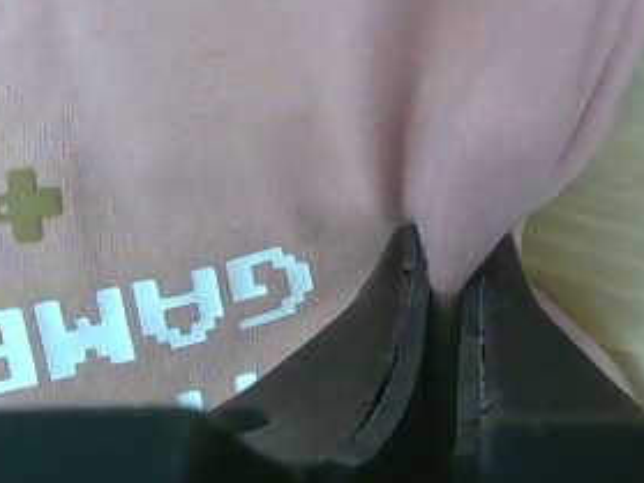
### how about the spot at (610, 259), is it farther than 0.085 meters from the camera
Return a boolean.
True

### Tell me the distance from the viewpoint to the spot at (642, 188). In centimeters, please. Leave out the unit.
15

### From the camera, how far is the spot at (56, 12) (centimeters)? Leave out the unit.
15

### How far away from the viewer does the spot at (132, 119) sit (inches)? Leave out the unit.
6

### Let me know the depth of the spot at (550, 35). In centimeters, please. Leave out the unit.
13

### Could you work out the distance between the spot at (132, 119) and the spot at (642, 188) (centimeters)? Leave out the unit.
8

